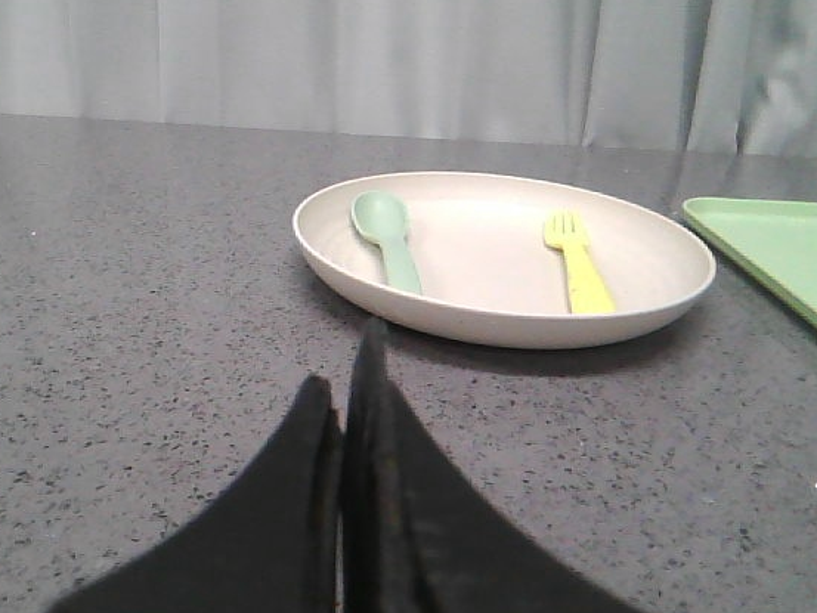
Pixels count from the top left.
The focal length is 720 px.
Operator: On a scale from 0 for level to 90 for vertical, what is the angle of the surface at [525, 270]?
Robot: 3°
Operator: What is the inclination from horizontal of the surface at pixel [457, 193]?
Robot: 49°
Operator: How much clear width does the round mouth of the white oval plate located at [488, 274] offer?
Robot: 214 mm
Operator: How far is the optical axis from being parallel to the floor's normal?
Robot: 65°
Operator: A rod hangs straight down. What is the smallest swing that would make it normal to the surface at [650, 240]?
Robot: 54°
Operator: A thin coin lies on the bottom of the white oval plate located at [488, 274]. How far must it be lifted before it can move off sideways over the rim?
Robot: 29 mm
